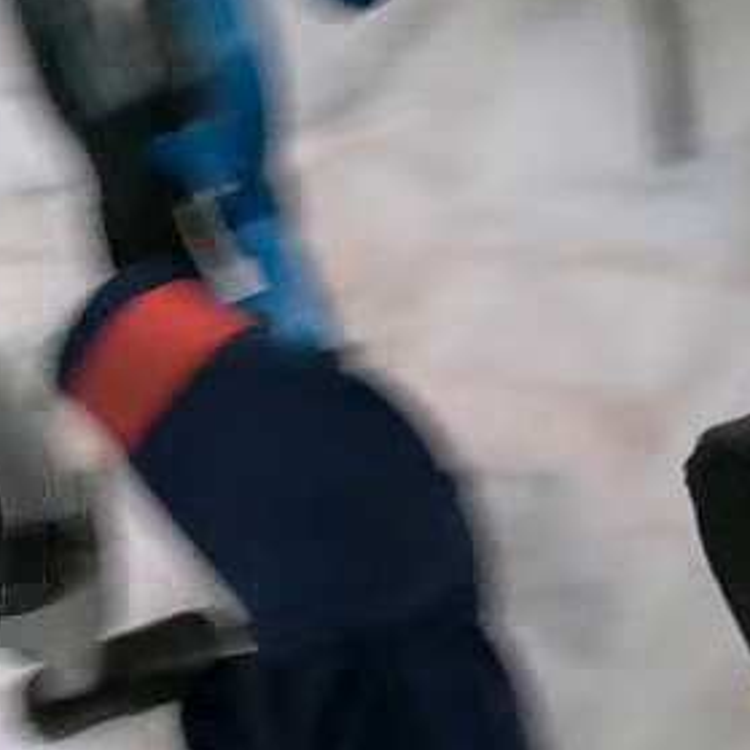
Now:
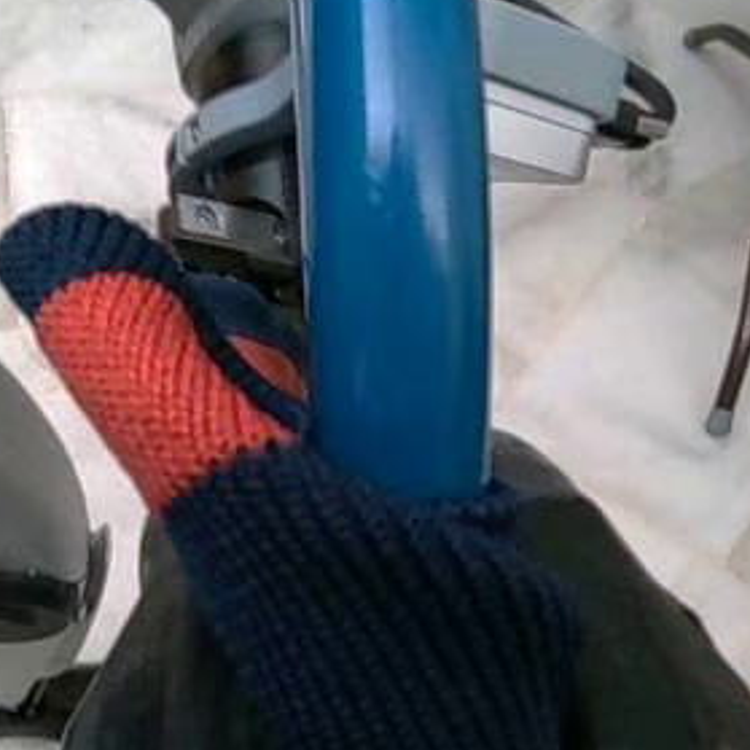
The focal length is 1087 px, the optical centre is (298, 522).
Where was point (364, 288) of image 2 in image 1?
moved
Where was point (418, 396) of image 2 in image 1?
moved
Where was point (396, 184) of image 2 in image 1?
moved
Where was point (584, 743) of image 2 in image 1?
on the gripper
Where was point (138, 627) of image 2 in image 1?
on the gripper
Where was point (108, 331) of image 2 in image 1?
moved
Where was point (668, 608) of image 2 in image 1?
on the gripper
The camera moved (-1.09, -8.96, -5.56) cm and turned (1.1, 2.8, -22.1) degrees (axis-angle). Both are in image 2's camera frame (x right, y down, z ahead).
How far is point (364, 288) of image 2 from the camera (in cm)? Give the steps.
Match in image 1: it moved, so can't triangulate
Estimated depth ≈ 6.4 cm
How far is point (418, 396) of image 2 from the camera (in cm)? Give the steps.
Match in image 1: it moved, so can't triangulate
Estimated depth ≈ 6.5 cm
